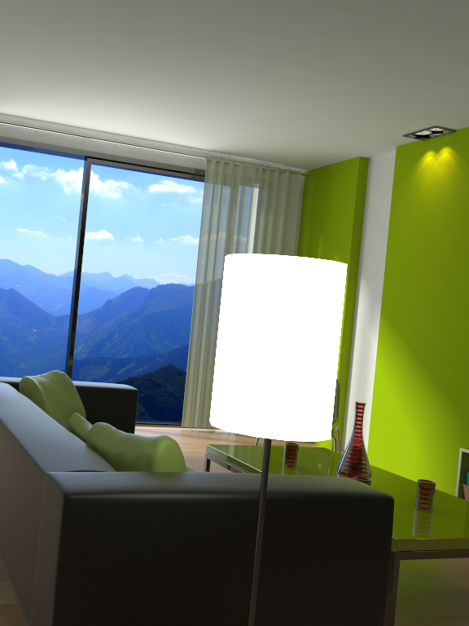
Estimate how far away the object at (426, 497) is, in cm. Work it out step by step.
Edge pixels: (426, 479), (424, 510)
True size: about 13.5 cm
Apparent size = sqrt((426 - 424)^2 + (510 - 479)^2) = 31 px
Focal length: about 720 px
Depth = focal length * true size / apparent size = 720 * 13.5 / 31 = 313.5 cm
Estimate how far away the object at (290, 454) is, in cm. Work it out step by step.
Edge pixels: (292, 442), (290, 468)
True size: about 13.8 cm
Apparent size = sqrt((292 - 290)^2 + (468 - 442)^2) = 26 px
Depth = focal length * true size / apparent size = 720 * 13.8 / 26 = 382.2 cm
